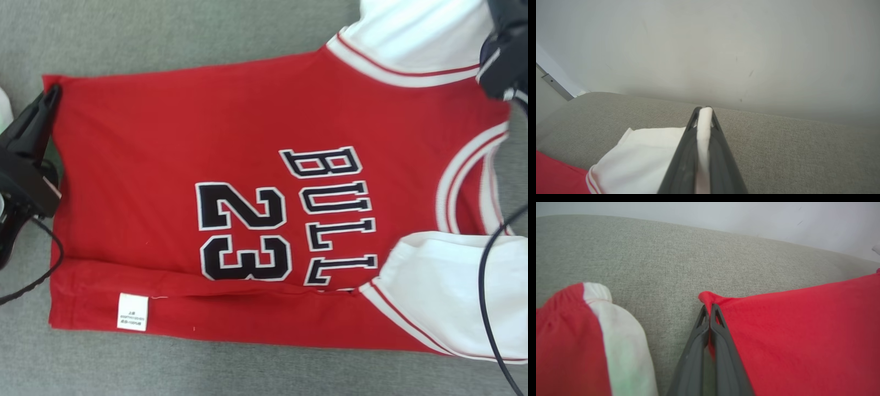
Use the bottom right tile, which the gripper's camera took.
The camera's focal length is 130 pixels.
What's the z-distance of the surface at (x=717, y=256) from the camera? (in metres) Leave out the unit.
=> 0.158
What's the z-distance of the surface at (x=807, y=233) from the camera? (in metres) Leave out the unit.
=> 0.423
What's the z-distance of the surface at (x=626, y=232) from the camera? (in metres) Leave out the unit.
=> 0.158
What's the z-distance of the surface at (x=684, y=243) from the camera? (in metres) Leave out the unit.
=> 0.164
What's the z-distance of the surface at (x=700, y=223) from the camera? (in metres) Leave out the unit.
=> 0.342
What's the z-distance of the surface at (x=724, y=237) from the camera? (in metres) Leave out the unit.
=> 0.195
